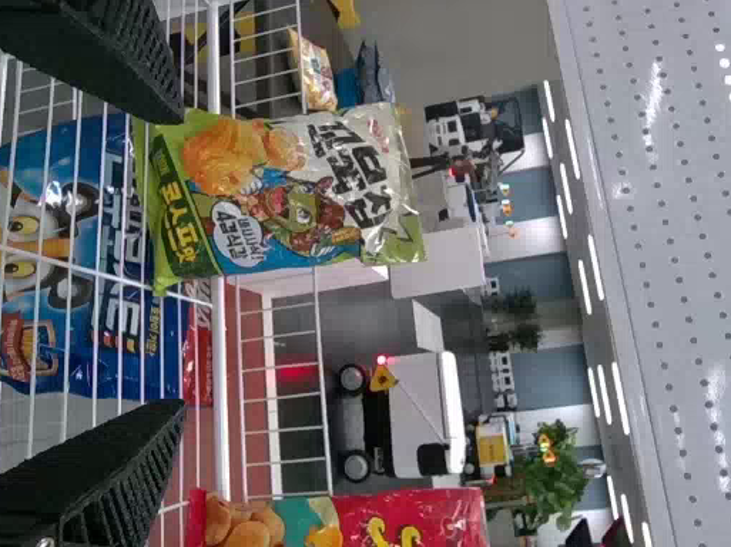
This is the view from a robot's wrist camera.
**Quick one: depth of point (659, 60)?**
I'd estimate 46 cm.

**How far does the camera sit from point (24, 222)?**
Roughly 49 cm from the viewpoint.

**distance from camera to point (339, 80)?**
It's 166 cm away.

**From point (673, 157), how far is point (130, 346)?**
About 47 cm apart.

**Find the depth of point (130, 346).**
Somewhere near 47 cm.

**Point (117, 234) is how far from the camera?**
Roughly 51 cm from the viewpoint.

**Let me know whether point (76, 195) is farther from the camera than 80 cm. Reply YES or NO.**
NO.

